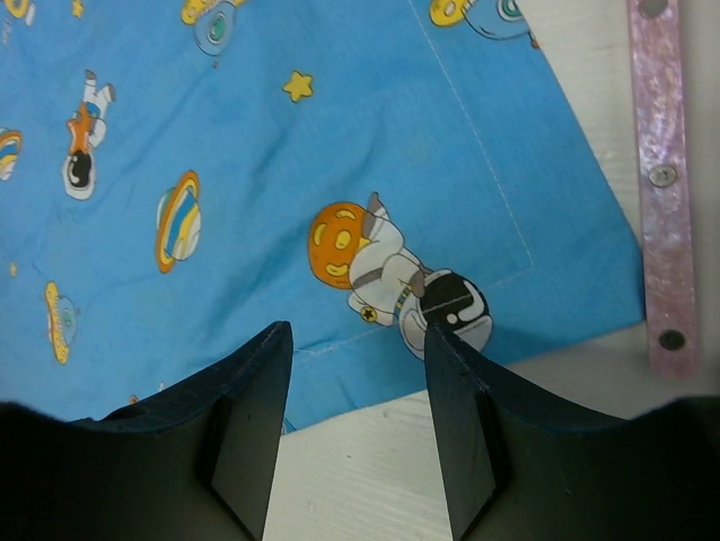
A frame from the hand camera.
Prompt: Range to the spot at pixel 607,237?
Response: about 136 millimeters

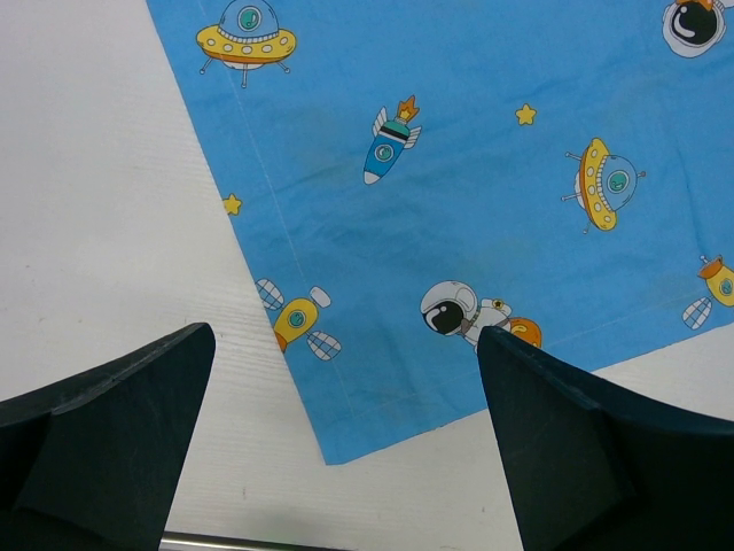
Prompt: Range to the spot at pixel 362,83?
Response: about 264 millimeters

